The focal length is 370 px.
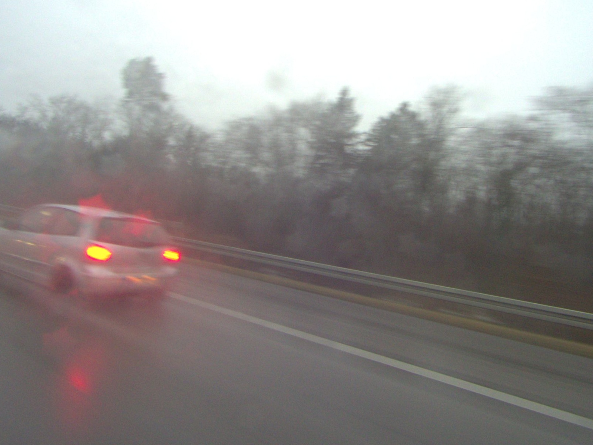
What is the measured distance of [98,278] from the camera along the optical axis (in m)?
4.58

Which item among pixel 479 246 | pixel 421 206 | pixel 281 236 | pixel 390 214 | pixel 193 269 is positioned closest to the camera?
pixel 193 269

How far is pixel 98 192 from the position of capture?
38.9 meters

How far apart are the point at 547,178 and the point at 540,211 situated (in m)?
2.92

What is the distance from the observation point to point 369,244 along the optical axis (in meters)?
14.0

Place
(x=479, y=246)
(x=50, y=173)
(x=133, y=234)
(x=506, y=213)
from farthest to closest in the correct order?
(x=50, y=173) → (x=506, y=213) → (x=479, y=246) → (x=133, y=234)

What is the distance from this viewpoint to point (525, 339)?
25.4 feet

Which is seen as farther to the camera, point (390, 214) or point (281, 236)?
point (390, 214)

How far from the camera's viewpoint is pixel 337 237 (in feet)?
48.8

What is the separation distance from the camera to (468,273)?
1249 centimetres

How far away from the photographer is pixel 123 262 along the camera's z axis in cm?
454

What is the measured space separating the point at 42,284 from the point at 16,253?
40.0 inches

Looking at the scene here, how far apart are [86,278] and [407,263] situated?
11.1 metres

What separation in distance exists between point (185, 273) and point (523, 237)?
11.2 m

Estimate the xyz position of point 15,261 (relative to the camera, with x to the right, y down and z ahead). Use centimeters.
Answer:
(-432, 58, 570)

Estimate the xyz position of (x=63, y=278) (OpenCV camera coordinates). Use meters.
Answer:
(-3.13, 0.72, 4.97)

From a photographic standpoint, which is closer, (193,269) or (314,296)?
(193,269)

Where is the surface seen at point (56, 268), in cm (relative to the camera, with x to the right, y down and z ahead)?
(-337, 63, 518)

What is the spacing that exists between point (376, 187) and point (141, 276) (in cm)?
2507

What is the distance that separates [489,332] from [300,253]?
29.4 ft

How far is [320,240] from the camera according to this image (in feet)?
51.3

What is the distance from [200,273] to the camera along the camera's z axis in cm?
517
